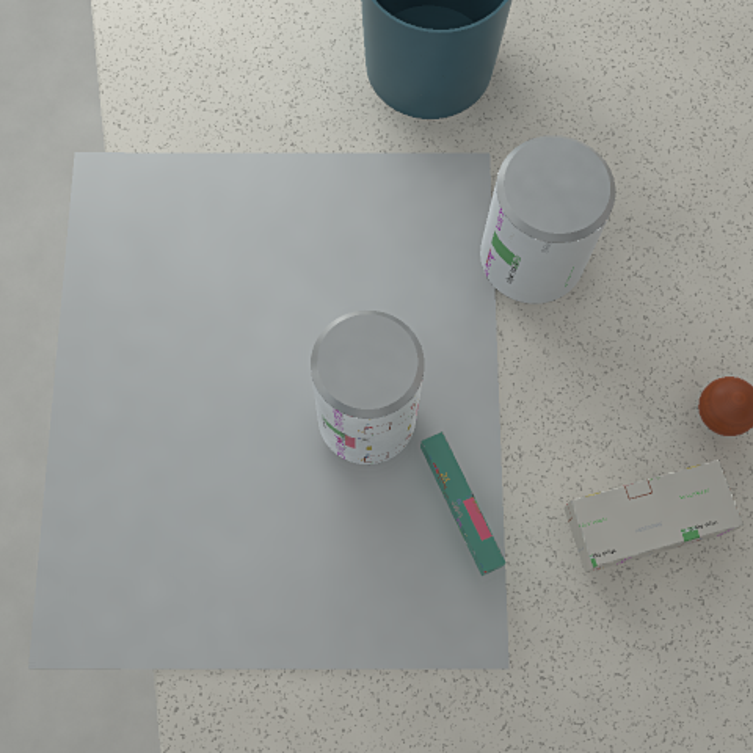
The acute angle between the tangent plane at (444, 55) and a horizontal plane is 88 degrees.
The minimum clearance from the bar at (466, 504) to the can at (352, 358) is 0.8 centimeters.
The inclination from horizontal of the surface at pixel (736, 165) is 0 degrees.
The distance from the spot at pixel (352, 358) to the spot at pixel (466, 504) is 14.3 centimeters.
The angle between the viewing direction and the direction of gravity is 18 degrees.
